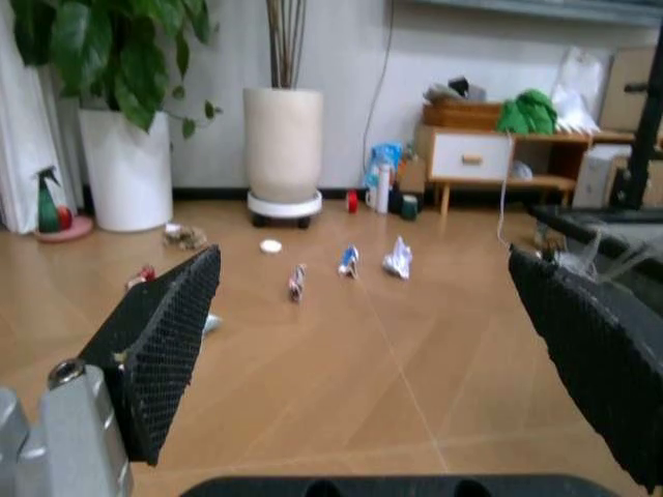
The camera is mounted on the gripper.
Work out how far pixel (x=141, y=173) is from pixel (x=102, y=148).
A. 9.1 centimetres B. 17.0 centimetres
B

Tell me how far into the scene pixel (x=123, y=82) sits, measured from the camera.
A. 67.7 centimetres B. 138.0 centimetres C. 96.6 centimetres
B

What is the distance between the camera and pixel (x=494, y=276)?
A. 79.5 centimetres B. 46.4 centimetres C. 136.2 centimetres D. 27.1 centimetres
C

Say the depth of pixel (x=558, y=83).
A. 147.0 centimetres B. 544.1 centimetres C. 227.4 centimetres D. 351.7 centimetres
C

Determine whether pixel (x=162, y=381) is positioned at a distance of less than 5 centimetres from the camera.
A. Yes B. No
B

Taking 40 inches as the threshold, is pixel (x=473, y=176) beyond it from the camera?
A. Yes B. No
A

